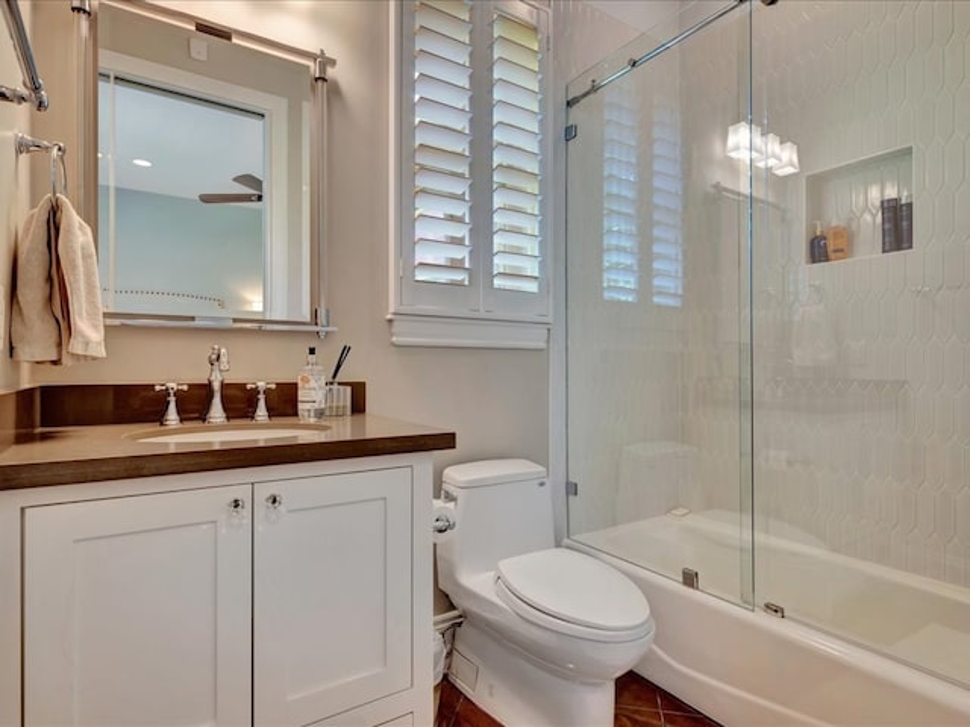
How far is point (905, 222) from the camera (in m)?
1.82
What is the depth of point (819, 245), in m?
2.04
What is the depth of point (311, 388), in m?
1.51
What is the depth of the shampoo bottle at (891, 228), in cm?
186.7
